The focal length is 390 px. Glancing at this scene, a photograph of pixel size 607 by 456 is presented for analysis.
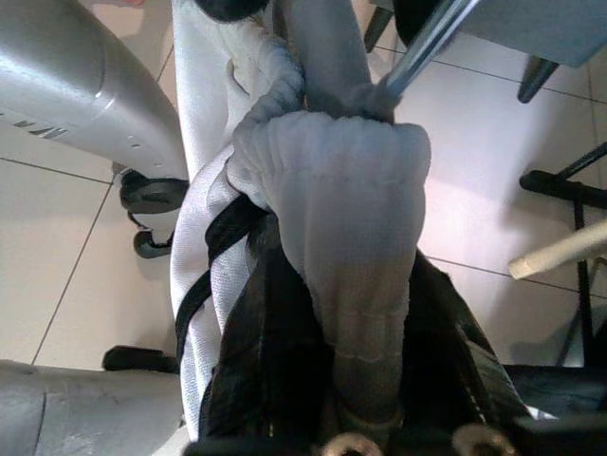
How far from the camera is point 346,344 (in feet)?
0.20

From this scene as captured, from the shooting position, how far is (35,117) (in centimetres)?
24.7

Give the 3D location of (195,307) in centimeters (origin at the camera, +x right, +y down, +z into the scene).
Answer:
(-3.2, 2.5, 11.2)

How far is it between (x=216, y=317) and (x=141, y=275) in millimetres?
731

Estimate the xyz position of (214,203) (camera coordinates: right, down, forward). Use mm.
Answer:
(-26, -6, 110)

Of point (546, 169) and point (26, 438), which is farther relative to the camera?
point (546, 169)

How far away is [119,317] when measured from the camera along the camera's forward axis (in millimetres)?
740

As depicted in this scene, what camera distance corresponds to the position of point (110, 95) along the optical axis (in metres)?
0.26

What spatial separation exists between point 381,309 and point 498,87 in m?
1.06

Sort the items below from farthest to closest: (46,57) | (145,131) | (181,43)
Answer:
(145,131) > (46,57) > (181,43)

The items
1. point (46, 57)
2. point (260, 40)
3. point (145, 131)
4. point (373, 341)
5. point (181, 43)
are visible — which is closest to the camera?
point (373, 341)

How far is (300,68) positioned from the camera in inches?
3.42

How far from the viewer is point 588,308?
2.633 ft

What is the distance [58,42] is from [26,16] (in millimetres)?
18

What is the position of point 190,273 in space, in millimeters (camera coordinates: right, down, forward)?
(-36, 15, 117)

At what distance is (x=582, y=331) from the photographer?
801mm

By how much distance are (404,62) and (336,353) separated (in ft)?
0.17

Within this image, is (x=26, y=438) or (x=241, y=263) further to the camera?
(x=26, y=438)

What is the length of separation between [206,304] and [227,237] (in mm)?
23

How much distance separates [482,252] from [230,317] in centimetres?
86.5

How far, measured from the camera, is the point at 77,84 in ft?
0.78

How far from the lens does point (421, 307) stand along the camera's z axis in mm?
62
